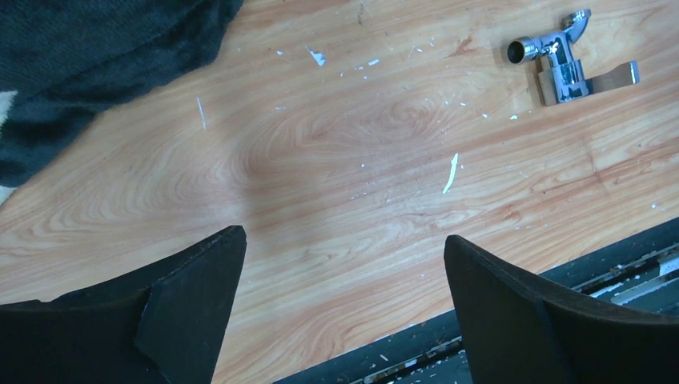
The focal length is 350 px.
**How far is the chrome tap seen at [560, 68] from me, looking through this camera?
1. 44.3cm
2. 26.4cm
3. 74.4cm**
2.

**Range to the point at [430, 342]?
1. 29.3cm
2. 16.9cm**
1.

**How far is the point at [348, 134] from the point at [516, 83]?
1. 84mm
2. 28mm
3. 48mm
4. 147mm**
4.

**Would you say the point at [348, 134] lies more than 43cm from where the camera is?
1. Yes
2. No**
2.

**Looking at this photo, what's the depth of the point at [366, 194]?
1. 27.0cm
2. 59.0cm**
1.

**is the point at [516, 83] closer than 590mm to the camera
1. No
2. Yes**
2.

